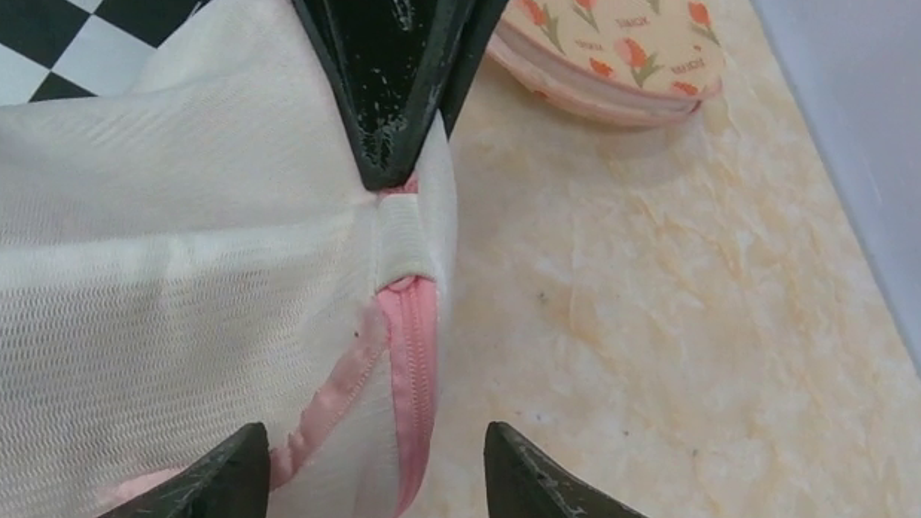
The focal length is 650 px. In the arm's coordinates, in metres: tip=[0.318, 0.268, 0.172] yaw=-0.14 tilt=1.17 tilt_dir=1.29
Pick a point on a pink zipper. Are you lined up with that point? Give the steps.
Pink zipper: at (409, 298)
Spot straight below the gripper: (377, 440)
Gap right in the image ≈ -0.002 m
Gap up in the image ≈ 0.026 m
Image right, in the arm's axes = (cos(yaw), sin(yaw)) = (cos(-0.14), sin(-0.14)) = (0.990, -0.140)
Image up, in the arm's axes = (-sin(yaw), cos(yaw)) = (0.140, 0.990)
Move = gap right × image right + gap up × image up = -0.002 × (0.990, -0.140) + 0.026 × (0.140, 0.990) = (0.002, 0.026) m
Goal = tip + move = (0.318, 0.268) + (0.002, 0.026) = (0.320, 0.294) m
Length of the move = √(0.002² + 0.026²) = 0.026 m
Lined up (within 0.02 m)? 0.026 ≥ 0.02, so no
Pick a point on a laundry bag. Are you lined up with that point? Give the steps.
Laundry bag: at (610, 49)
Spot straight below the gripper: (377, 440)
Gap right in the image ≈ 0.175 m
Gap up in the image ≈ 0.251 m
Image right, in the arm's axes = (cos(yaw), sin(yaw)) = (cos(-0.14), sin(-0.14)) = (0.990, -0.140)
Image up, in the arm's axes = (-sin(yaw), cos(yaw)) = (0.140, 0.990)
Move = gap right × image right + gap up × image up = 0.175 × (0.990, -0.140) + 0.251 × (0.140, 0.990) = (0.208, 0.224) m
Goal = tip + move = (0.318, 0.268) + (0.208, 0.224) = (0.526, 0.492) m
Length of the move = √(0.208² + 0.224²) = 0.306 m
Lined up (within 0.02 m)? 0.306 ≥ 0.02, so no
